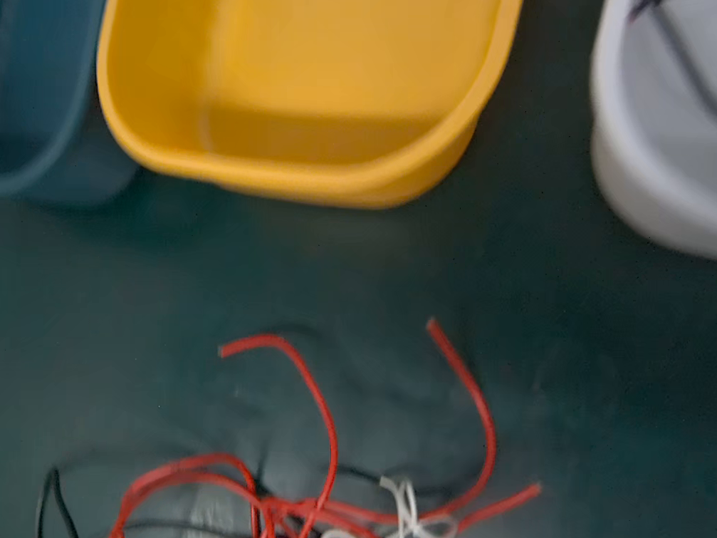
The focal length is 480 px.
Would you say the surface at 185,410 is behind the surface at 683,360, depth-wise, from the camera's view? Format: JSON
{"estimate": true}

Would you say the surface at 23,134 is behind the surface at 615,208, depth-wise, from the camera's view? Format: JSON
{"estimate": true}

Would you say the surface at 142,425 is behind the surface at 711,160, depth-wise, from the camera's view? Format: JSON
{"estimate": true}

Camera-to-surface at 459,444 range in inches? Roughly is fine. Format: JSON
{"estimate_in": 8}

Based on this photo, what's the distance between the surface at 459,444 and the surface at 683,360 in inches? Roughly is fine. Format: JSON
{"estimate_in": 3}

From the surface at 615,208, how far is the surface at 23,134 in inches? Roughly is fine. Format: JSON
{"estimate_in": 13}

